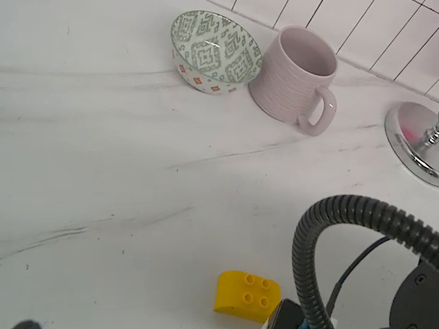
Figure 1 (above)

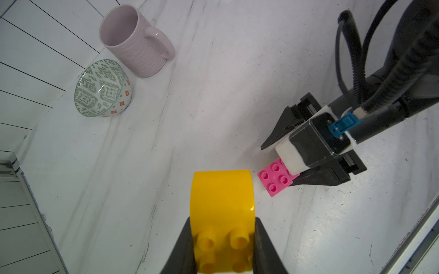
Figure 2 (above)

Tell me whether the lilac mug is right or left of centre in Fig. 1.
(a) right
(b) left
(a) right
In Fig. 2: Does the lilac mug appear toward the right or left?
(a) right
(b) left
(b) left
